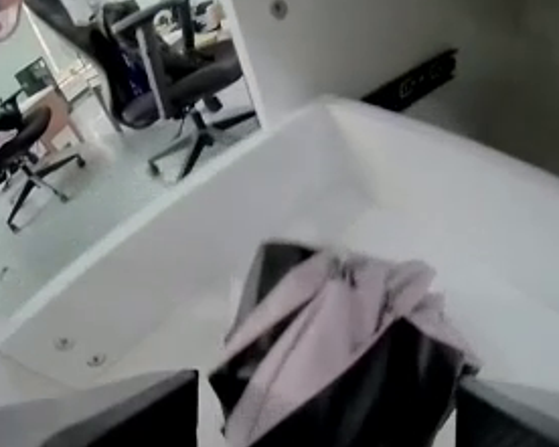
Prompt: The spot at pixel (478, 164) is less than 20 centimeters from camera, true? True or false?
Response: True.

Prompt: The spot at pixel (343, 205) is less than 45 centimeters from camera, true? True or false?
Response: True.

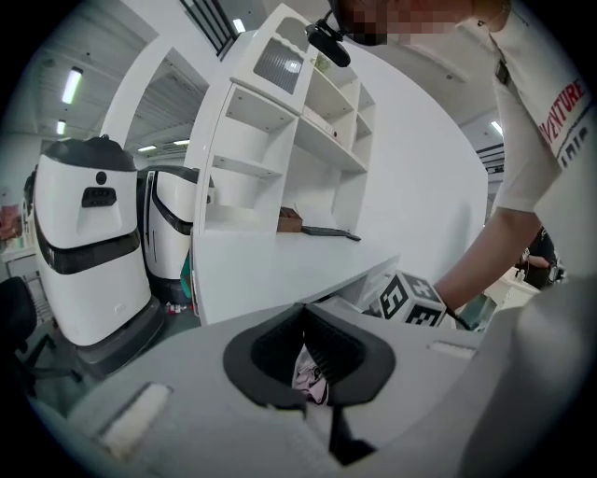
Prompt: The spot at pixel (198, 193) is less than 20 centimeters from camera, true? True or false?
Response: False.

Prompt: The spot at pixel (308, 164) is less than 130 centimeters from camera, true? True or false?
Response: True.

